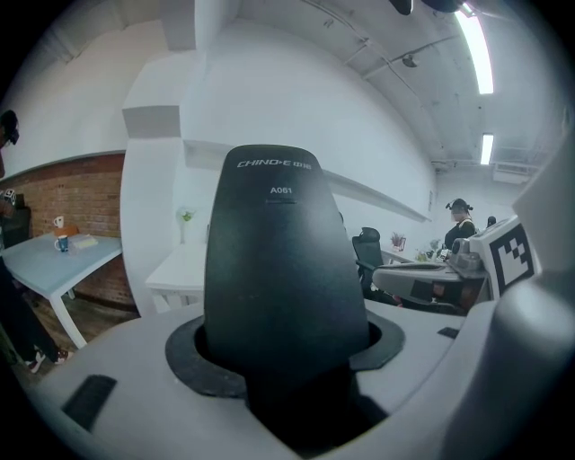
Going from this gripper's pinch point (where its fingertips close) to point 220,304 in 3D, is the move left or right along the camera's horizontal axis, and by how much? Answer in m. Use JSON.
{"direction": "left", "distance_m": 0.042}

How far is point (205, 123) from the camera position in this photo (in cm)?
66.2

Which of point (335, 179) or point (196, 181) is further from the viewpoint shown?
point (335, 179)

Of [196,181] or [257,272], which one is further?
[196,181]

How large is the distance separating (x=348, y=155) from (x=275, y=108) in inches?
30.52

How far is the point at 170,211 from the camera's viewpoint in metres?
0.67

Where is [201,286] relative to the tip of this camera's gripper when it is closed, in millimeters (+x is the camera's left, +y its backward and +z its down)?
(349, -350, 172)

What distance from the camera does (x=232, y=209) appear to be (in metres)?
0.08

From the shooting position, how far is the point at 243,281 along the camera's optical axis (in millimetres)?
65

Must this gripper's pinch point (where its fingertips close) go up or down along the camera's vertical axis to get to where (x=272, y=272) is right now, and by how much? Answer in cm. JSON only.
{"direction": "up", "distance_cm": 3.1}

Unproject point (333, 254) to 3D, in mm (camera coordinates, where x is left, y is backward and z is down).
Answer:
(-27, -77, 15)

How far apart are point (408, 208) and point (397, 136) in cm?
128.6

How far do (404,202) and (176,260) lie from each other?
284.1 cm

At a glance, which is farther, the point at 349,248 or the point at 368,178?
the point at 368,178

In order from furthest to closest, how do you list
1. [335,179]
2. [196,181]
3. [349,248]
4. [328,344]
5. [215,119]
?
[335,179]
[196,181]
[215,119]
[349,248]
[328,344]

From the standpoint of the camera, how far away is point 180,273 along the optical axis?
49.7 centimetres

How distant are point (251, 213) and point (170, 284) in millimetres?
589

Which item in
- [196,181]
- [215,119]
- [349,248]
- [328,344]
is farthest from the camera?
[196,181]

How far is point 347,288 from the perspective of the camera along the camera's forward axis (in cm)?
7.0

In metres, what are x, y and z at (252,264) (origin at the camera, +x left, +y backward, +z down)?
(0.019, -0.069, 0.019)

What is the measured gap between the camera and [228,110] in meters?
0.70

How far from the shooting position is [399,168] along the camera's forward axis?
1.59 metres

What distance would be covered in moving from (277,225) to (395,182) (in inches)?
88.92

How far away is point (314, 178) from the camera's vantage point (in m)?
0.10

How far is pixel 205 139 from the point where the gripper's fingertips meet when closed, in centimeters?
100.5

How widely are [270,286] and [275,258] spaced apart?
0.01 meters

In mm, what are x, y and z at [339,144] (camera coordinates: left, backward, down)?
(-467, -1084, -782)
